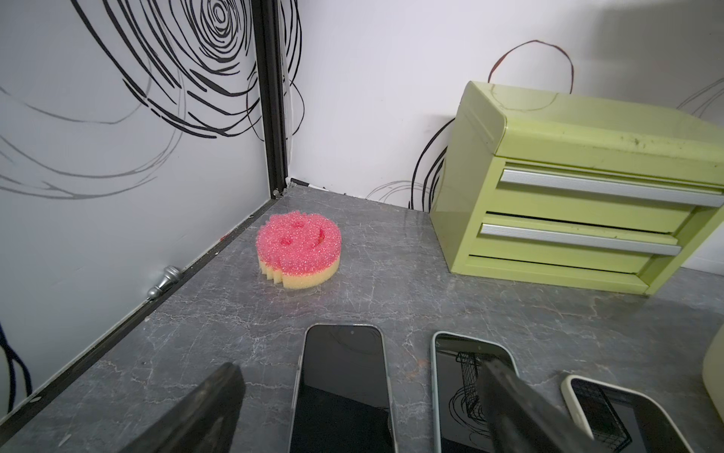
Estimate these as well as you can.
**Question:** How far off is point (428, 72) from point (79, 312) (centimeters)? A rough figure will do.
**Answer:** It's about 52 centimeters.

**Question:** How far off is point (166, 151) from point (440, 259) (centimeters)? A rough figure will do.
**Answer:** It's about 37 centimeters.

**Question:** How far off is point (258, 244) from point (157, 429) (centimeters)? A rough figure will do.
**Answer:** It's about 23 centimeters.

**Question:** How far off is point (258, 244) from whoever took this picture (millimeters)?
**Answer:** Around 283 millimeters.

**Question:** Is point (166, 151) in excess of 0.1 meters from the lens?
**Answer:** Yes

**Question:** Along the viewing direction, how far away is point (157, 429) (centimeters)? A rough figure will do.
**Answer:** 6 centimeters from the camera.

